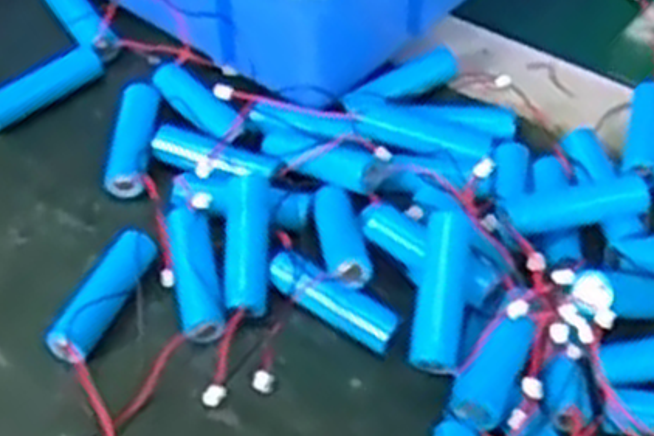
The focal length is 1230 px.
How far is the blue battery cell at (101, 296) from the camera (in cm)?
41.7
